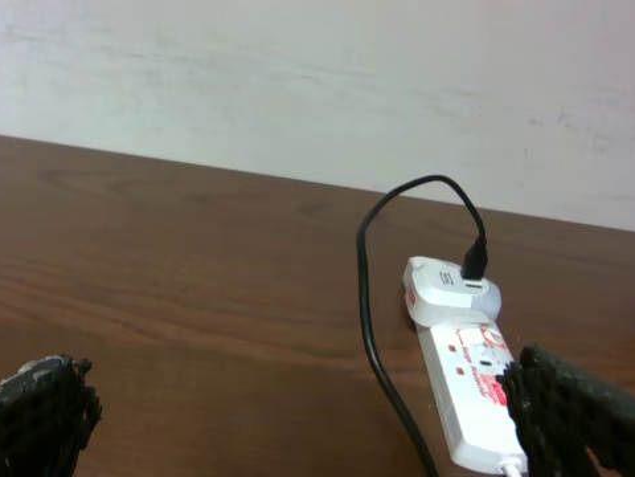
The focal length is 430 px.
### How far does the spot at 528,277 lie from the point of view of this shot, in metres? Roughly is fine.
0.50 m

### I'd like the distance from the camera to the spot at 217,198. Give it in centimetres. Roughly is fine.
54 cm

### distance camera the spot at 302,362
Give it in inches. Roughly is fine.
13 in

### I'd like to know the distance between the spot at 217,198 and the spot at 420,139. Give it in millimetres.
286 mm

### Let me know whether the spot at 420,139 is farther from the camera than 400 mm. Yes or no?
Yes

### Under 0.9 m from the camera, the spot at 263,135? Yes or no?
Yes

